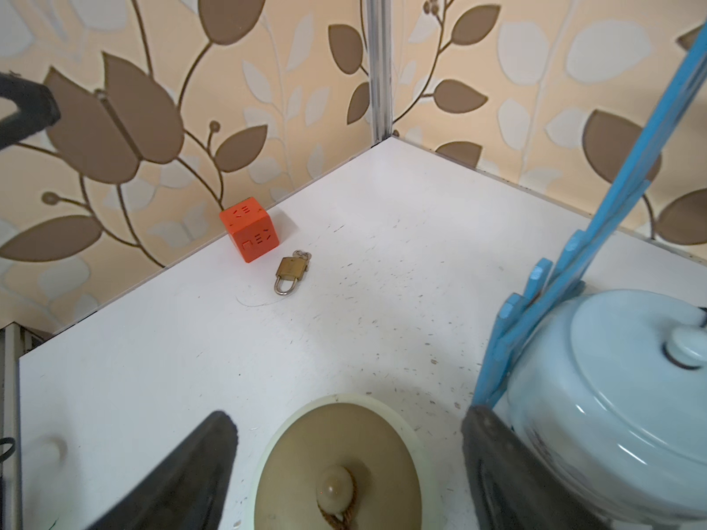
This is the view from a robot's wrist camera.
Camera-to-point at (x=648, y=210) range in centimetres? 39.1 centimeters.
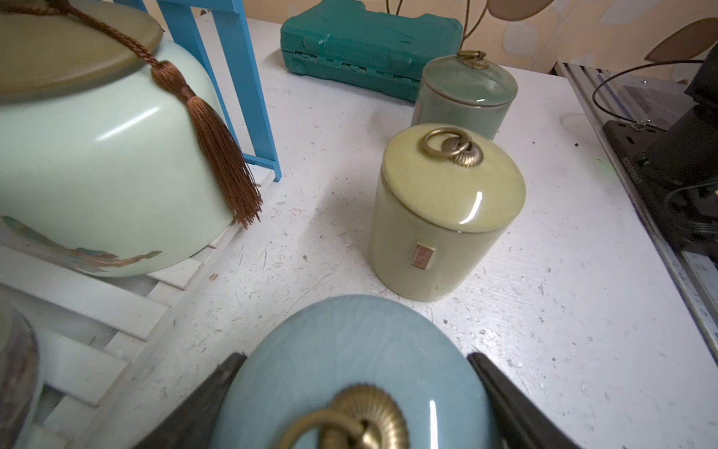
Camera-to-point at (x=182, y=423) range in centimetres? 6.3 centimeters.
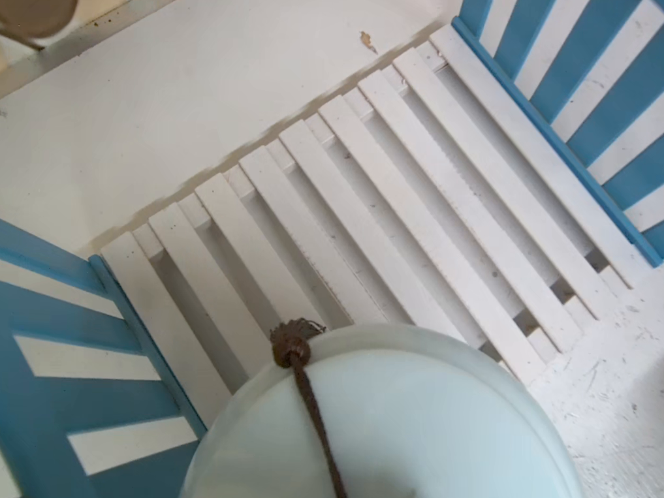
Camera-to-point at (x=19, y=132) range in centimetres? 31.7 centimeters.
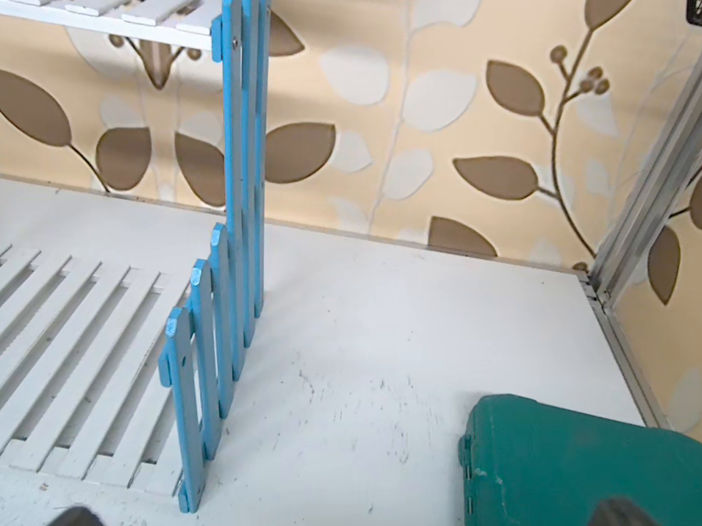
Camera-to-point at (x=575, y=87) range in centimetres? 55.3 centimeters.
